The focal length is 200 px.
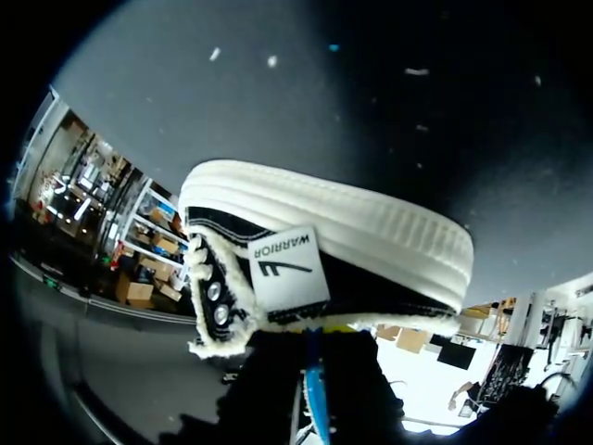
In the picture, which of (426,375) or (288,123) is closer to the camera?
(288,123)

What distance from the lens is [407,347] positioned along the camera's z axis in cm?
142.8

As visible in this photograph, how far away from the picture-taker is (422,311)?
73mm

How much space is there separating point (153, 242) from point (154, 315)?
1.74m

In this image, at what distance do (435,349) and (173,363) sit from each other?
4.69 meters

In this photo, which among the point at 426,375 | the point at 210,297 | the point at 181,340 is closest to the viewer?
the point at 210,297

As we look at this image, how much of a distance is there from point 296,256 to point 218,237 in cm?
6.0

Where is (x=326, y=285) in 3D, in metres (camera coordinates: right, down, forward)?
(0.008, 0.022, 0.086)

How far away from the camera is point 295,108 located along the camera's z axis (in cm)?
5.5

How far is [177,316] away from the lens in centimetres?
319.1

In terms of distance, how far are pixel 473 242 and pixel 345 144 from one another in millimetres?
83

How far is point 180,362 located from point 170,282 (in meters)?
1.80

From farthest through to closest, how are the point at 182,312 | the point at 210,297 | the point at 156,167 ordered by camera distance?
the point at 182,312 → the point at 156,167 → the point at 210,297

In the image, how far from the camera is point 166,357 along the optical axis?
7.936ft

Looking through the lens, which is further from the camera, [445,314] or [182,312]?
[182,312]

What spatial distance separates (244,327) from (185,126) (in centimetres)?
12.2

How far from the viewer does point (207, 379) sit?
111.14 inches

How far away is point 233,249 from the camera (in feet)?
0.37

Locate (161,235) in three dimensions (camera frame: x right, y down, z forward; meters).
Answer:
(-2.024, -0.016, 2.110)

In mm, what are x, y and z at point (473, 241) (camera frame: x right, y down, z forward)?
(86, 2, 74)

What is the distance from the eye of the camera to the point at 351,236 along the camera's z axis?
3.40 inches

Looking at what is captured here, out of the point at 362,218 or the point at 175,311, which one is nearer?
the point at 362,218

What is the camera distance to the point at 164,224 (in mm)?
2239
